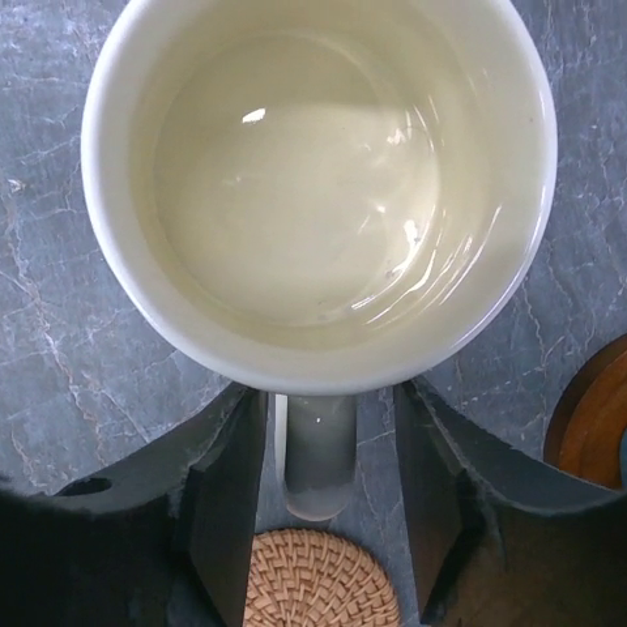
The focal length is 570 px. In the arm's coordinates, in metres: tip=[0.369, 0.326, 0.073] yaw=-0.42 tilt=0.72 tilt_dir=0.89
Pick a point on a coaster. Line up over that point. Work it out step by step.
Coaster: at (318, 581)
Spot straight below the gripper: (330, 378)
Offset right in the image ≈ 0.006 m (as if seen from straight overhead; perspective puts the point's pixel left of the landing spot)
Offset up in the image ≈ -0.105 m
Image right, in the arm's axes = (cos(yaw), sin(yaw)) = (cos(-0.42), sin(-0.42)) = (0.913, -0.408)
Image up, in the arm's axes = (-sin(yaw), cos(yaw)) = (0.408, 0.913)
Move = offset right · image right + offset up · image up = 0.006 · (0.913, -0.408) + (-0.105) · (0.408, 0.913) = (-0.037, -0.098) m
Target = tip + move = (0.369, 0.326) + (-0.037, -0.098) = (0.332, 0.228) m
Distance to move = √((-0.037)² + (-0.098)²) = 0.105 m
Lined up before the move (within 0.02 m)? 0.105 ≥ 0.02, so no
